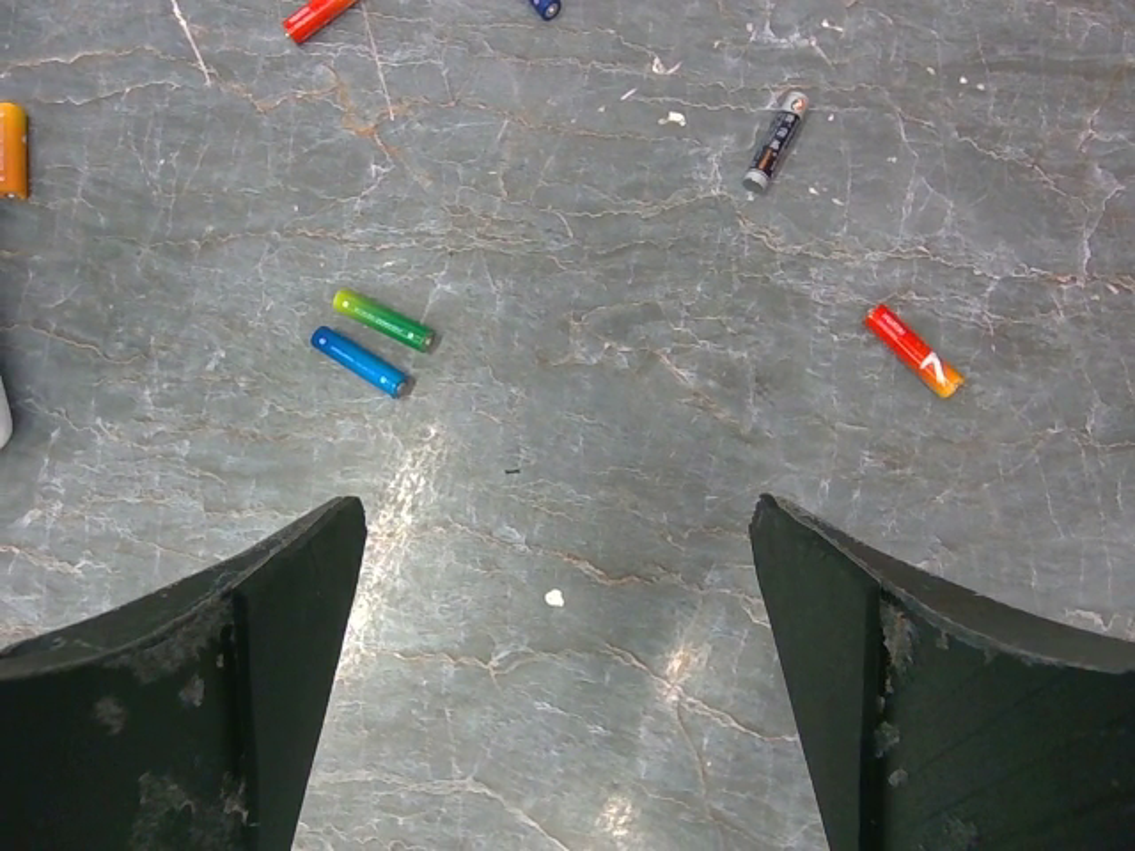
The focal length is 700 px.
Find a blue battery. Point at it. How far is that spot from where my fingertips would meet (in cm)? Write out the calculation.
Where the fingertips would meet: at (553, 511), depth ≈ 14.9 cm
Blue battery: at (328, 341), depth ≈ 27.9 cm
Ahead = object depth - fingertip depth = 27.9 - 14.9 = 13.0 cm
Right of the fingertips ≈ -9.3 cm
Down from the fingertips ≈ -5.3 cm
Distance = sqrt(ahead^2 + right^2 + down^2) = sqrt(13.0^2 + (-9.3)^2 + (-5.3)^2) = 16.8 cm
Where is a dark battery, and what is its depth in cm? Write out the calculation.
Position in the image: (790, 116)
Edges: (751, 191), (802, 93)
Apparent size = sqrt((802 - 751)^2 + (191 - 93)^2) = 110 px
True size ≈ 4.3 cm
Depth = focal length * true size / apparent size = 700 * 4.3 / 110 = 27.4 cm
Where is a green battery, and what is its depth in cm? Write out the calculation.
Position in the image: (348, 302)
Edges: (336, 296), (431, 343)
Apparent size = sqrt((431 - 336)^2 + (343 - 296)^2) = 106 px
True size ≈ 4.4 cm
Depth = focal length * true size / apparent size = 700 * 4.4 / 106 = 29.1 cm
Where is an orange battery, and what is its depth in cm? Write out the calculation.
Position in the image: (940, 376)
Edges: (870, 310), (955, 390)
Apparent size = sqrt((955 - 870)^2 + (390 - 310)^2) = 117 px
True size ≈ 4.3 cm
Depth = focal length * true size / apparent size = 700 * 4.3 / 117 = 25.7 cm
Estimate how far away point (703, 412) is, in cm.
27.2
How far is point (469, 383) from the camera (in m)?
0.28
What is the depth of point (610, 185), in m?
0.29
